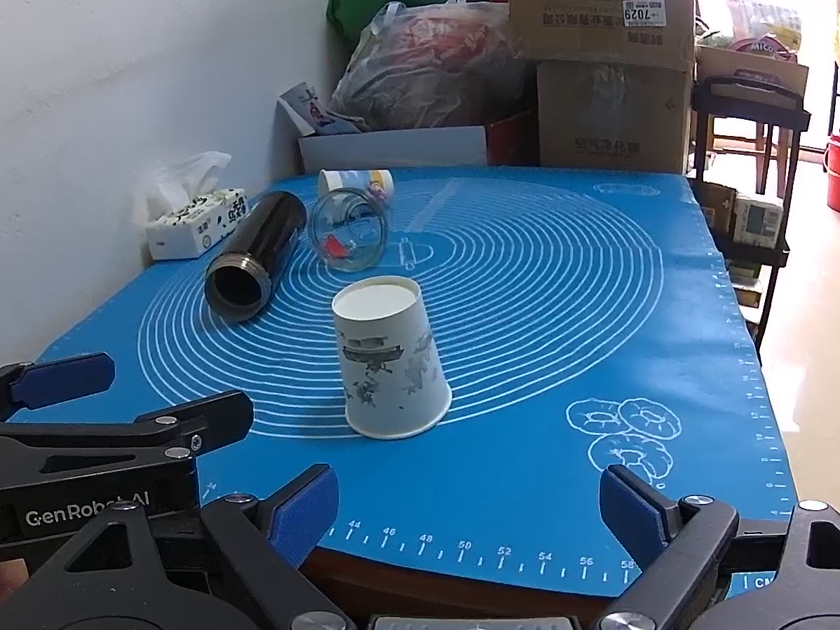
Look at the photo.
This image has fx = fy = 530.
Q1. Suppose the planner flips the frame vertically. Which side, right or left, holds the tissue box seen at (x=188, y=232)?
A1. left

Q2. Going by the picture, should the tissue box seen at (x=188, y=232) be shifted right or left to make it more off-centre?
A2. left

